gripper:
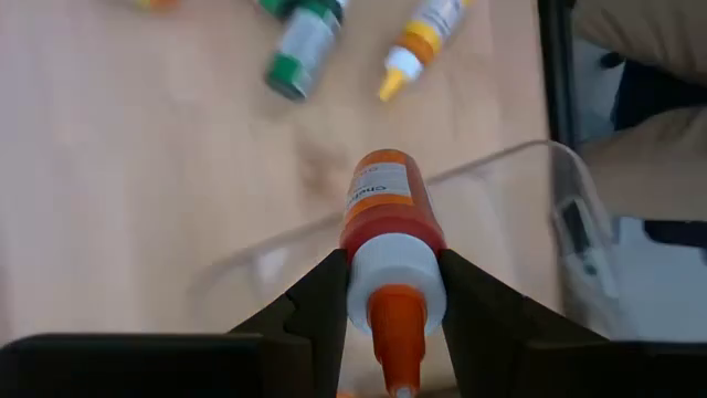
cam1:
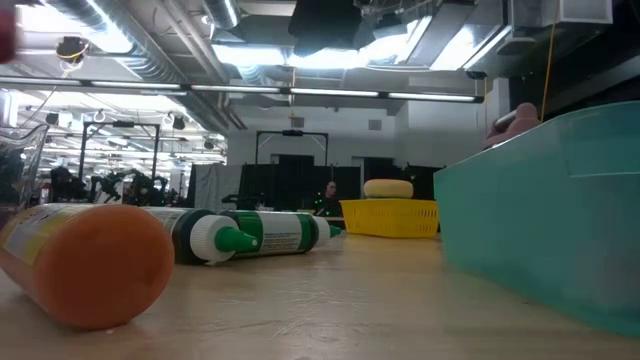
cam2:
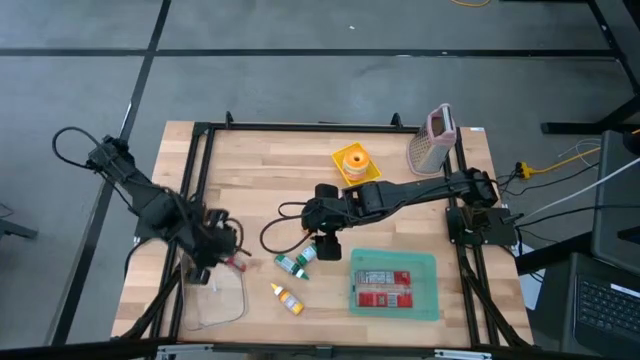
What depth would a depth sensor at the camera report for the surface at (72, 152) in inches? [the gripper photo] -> Depth: 11.1 in.
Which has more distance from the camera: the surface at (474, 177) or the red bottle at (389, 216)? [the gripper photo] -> The more distant is the surface at (474, 177).
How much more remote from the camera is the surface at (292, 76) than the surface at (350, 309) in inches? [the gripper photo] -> Just about 6.9 in.
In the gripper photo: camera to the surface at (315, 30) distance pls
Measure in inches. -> 10.7 in.
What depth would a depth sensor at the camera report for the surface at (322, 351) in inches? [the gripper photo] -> I'd estimate 2.5 in.
